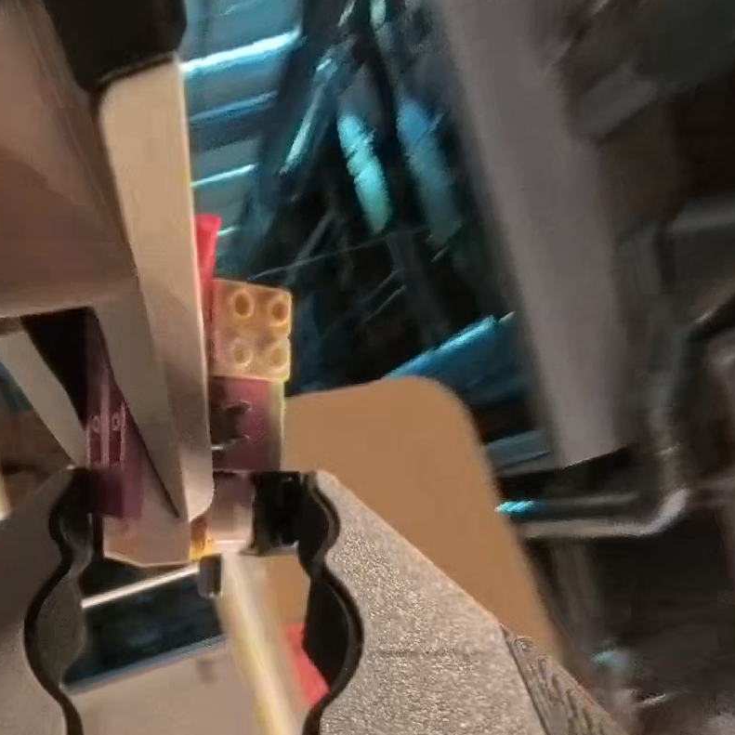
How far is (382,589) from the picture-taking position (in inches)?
3.95

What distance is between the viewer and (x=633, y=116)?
321.1cm

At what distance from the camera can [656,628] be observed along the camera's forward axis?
12.206ft

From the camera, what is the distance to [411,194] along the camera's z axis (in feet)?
15.84

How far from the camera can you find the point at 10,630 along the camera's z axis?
8.2cm

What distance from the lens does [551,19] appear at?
3.49 m

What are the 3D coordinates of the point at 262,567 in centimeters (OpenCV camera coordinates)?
(-7.1, 13.4, 47.8)

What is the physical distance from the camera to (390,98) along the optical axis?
4.79 meters

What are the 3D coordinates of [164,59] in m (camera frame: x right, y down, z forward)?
(-0.025, -0.034, 0.095)

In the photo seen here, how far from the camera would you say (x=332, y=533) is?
4.45 inches

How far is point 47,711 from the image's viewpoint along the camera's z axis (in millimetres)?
70
